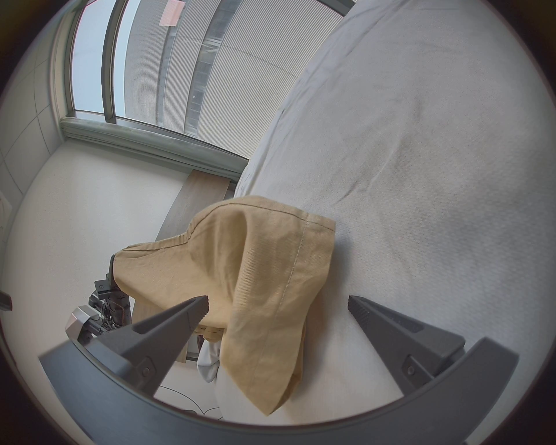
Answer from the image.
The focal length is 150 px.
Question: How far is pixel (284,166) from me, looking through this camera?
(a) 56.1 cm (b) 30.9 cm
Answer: (b)

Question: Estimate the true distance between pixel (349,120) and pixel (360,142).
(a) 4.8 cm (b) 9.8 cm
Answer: (a)

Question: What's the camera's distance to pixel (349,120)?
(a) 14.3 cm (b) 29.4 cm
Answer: (a)

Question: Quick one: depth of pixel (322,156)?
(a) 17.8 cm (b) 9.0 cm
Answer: (a)

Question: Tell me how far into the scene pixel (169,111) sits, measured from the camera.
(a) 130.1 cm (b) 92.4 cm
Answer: (b)

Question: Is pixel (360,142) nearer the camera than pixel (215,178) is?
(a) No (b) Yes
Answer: (b)

